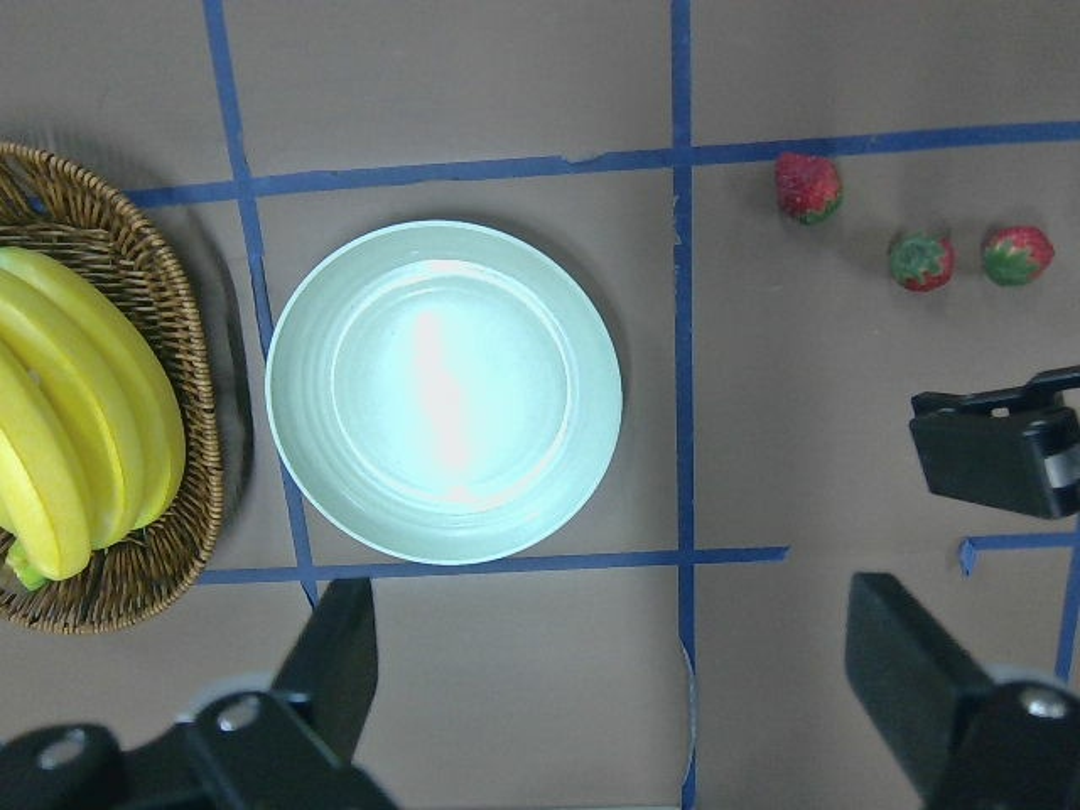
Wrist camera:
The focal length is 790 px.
Input: At what distance from the camera does the strawberry at <807, 181> appear? Use a full sentence.
Output: The camera sees the strawberry at <807, 181> at a depth of 16 in.
Input: Exceeds 2.4 in in width: the strawberry at <807, 181>?
Output: no
